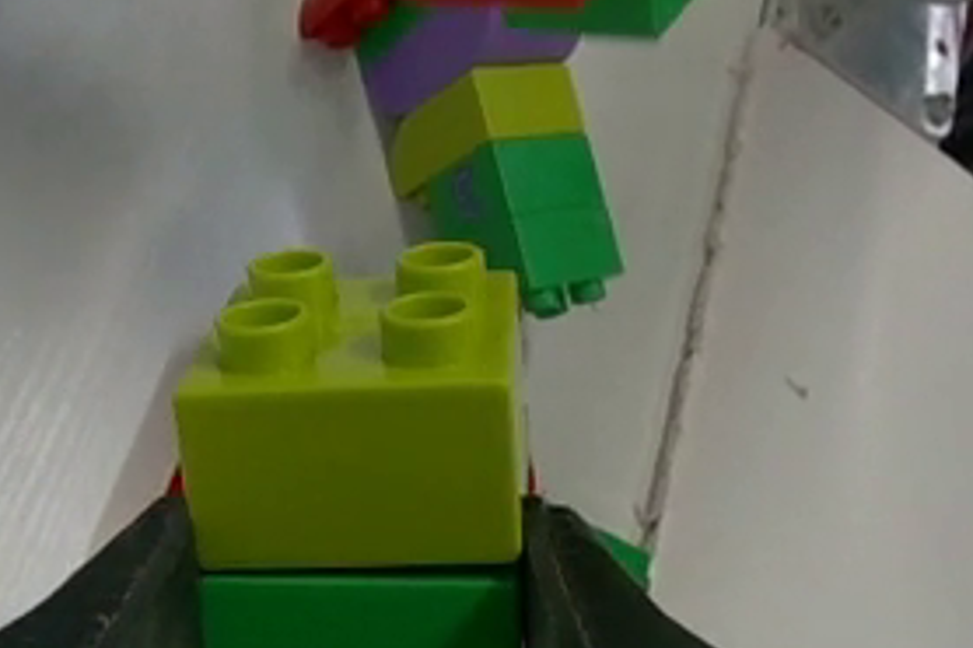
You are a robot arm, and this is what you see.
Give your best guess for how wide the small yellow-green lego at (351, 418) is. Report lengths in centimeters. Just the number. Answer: 3.2
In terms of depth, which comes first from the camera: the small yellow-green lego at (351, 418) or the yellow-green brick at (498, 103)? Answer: small yellow-green lego
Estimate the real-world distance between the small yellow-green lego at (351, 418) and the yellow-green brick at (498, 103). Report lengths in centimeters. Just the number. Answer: 22.9
